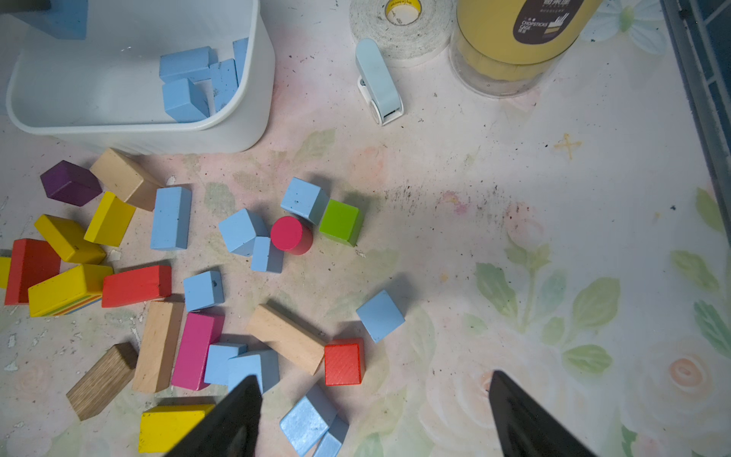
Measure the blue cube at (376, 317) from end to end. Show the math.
Physical size ≈ 3.0 cm
Endpoints: (365, 326), (395, 305)
Size in pixels = √((395 - 365)² + (326 - 305)²) = 37 px
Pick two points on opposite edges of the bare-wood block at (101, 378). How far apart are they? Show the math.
Physical size ≈ 3.4 cm
Endpoints: (91, 368), (117, 393)
Size in pixels = √((117 - 91)² + (393 - 368)²) = 36 px
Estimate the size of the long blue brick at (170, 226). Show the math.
Physical size ≈ 6.3 cm
Endpoints: (168, 250), (174, 187)
Size in pixels = √((174 - 168)² + (250 - 187)²) = 63 px
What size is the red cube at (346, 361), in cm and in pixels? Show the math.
Physical size ≈ 3.2 cm
Endpoints: (324, 363), (364, 361)
Size in pixels = √((364 - 324)² + (363 - 361)²) = 40 px
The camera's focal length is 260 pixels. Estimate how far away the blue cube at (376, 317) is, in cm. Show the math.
Distance = focal length · physical size / size in pixels = 260 · 3.0 / 37 = 21.1 cm
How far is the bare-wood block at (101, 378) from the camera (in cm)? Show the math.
Distance = focal length · physical size / size in pixels = 260 · 3.4 / 36 = 24.6 cm
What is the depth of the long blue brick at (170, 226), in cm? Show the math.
Distance = focal length · physical size / size in pixels = 260 · 6.3 / 63 = 26.0 cm
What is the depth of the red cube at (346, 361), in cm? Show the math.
Distance = focal length · physical size / size in pixels = 260 · 3.2 / 40 = 20.8 cm
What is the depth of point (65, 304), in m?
0.247
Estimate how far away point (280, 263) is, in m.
0.253
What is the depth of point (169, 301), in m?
0.252
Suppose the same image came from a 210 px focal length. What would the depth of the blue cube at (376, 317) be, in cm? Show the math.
Distance = focal length · physical size / size in pixels = 210 · 3.0 / 37 = 17.0 cm
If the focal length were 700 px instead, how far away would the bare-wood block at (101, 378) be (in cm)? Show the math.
Distance = focal length · physical size / size in pixels = 700 · 3.4 / 36 = 66.1 cm
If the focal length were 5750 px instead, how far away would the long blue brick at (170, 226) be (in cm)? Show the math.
Distance = focal length · physical size / size in pixels = 5750 · 6.3 / 63 = 575.0 cm
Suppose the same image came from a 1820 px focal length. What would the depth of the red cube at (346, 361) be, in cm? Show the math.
Distance = focal length · physical size / size in pixels = 1820 · 3.2 / 40 = 145.6 cm
